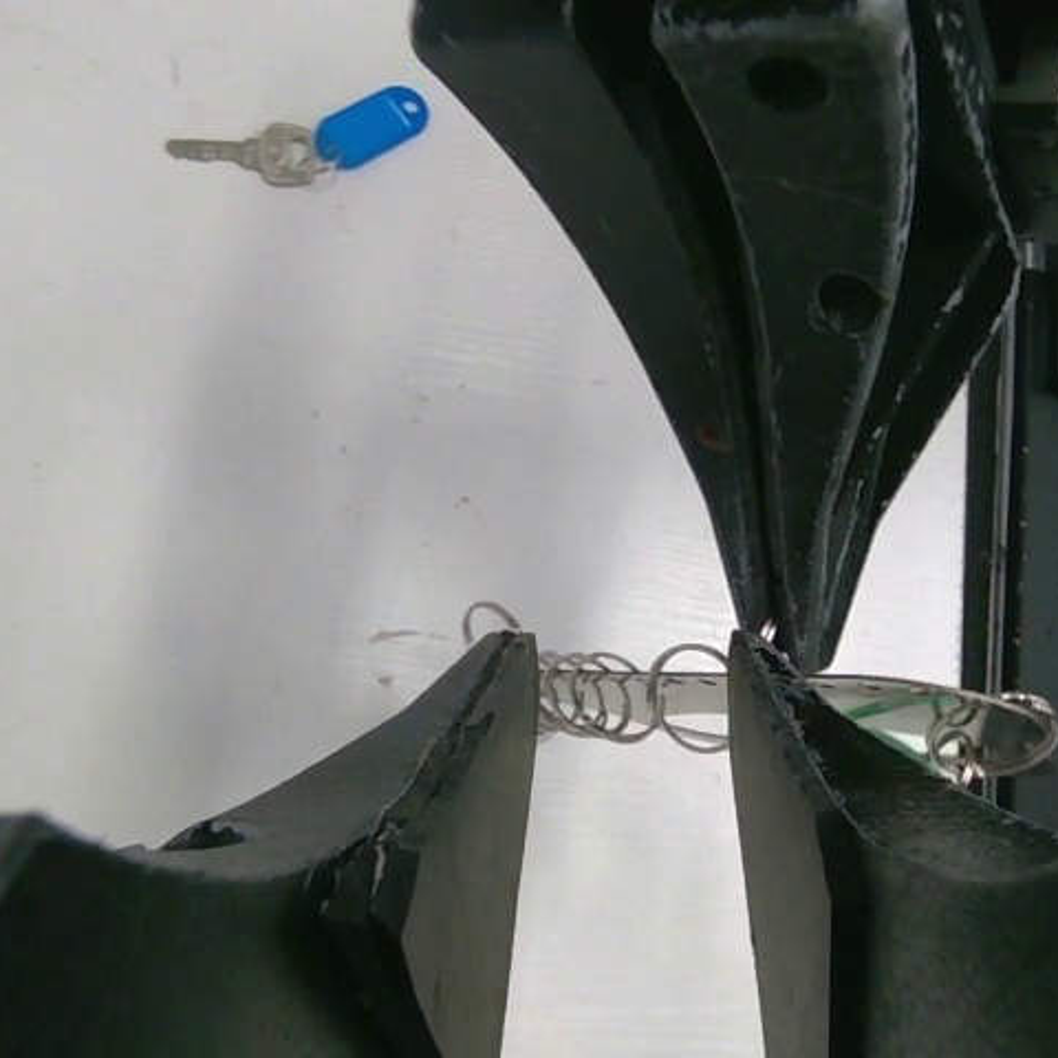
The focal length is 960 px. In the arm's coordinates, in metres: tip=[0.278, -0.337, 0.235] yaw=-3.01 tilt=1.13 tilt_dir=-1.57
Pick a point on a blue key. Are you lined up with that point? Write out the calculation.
Blue key: at (378, 122)
Going straight down, the gripper lands at: (484, 719)
Gap right in the image ≈ -0.051 m
Gap up in the image ≈ 0.229 m
Image right, in the arm's axes = (cos(yaw), sin(yaw)) = (cos(-3.01), sin(-3.01)) = (-0.991, -0.131)
Image up, in the arm's axes = (-sin(yaw), cos(yaw)) = (0.131, -0.991)
Move = gap right × image right + gap up × image up = -0.051 × (-0.991, -0.131) + 0.229 × (0.131, -0.991) = (0.081, -0.220) m
New position = tip + move = (0.278, -0.337) + (0.081, -0.220) = (0.359, -0.557) m
Length of the move = √(0.081² + (-0.220)²) = 0.234 m
Lined up (within 0.02 m)? 0.234 ≥ 0.02, so no
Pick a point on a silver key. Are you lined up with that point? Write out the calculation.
Silver key: at (274, 155)
Going straight down, the gripper lands at: (484, 719)
Gap right in the image ≈ -0.089 m
Gap up in the image ≈ 0.212 m
Image right, in the arm's axes = (cos(yaw), sin(yaw)) = (cos(-3.01), sin(-3.01)) = (-0.991, -0.131)
Image up, in the arm's axes = (-sin(yaw), cos(yaw)) = (0.131, -0.991)
Move = gap right × image right + gap up × image up = -0.089 × (-0.991, -0.131) + 0.212 × (0.131, -0.991) = (0.116, -0.198) m
New position = tip + move = (0.278, -0.337) + (0.116, -0.198) = (0.394, -0.535) m
Length of the move = √(0.116² + (-0.198)²) = 0.229 m
Lined up (within 0.02 m)? 0.229 ≥ 0.02, so no
